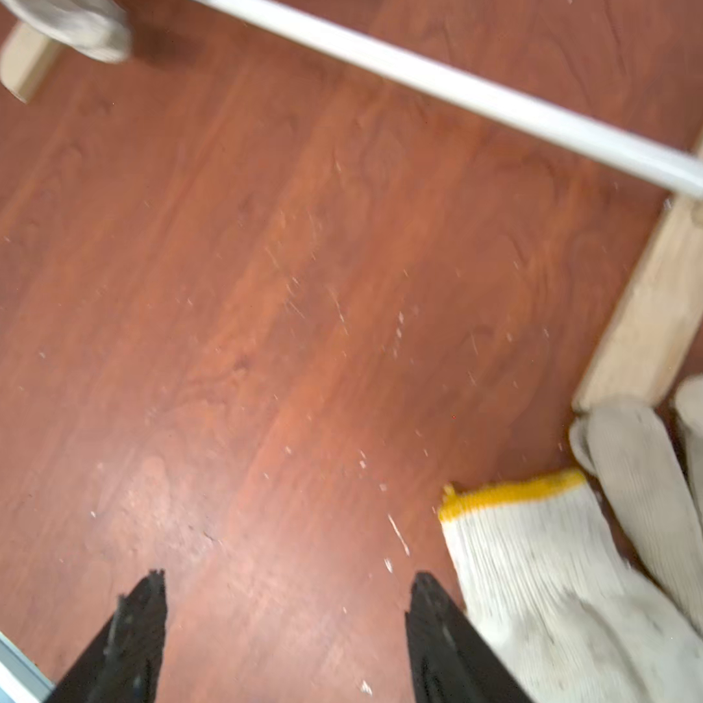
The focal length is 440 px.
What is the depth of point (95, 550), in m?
0.26
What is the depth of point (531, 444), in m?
0.22
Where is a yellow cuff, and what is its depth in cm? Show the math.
Pixel: (512, 494)
Opposite edges: (440, 506), (582, 471)
Span in the image = √((582 - 440)² + (506 - 471)²) = 146 px
Actual span ≈ 6.6 cm
Depth = focal length × actual span / span in the image = 440 × 6.6 / 146 = 19.9 cm
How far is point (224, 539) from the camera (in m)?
0.24
